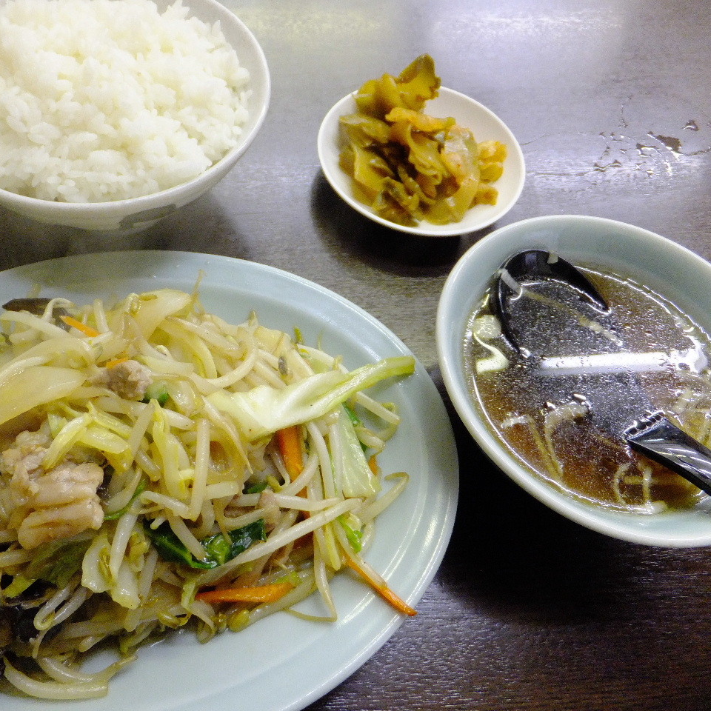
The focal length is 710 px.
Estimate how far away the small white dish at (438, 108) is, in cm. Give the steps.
Endpoints: (318, 160), (524, 160)
Actual span: about 11.0 cm
Span in pixels = 524 - 318 = 206 px
Distance = focal length * actual span / span in pixels = 710 * 11.0 / 206 = 37.9 cm
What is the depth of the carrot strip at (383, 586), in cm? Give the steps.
Endpoints: (345, 553), (412, 616)
Actual span: about 3.2 cm
Span in pixels = sqrt((412 - 345)^2 + (616 - 553)^2) = 92 px
Distance = focal length * actual span / span in pixels = 710 * 3.2 / 92 = 24.7 cm
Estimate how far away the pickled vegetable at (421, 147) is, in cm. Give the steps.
Endpoints: (361, 87), (467, 211)
Actual span: about 8.4 cm
Span in pixels = sqrt((467 - 361)^2 + (211 - 87)^2) = 163 px
Distance = focal length * actual span / span in pixels = 710 * 8.4 / 163 = 36.6 cm
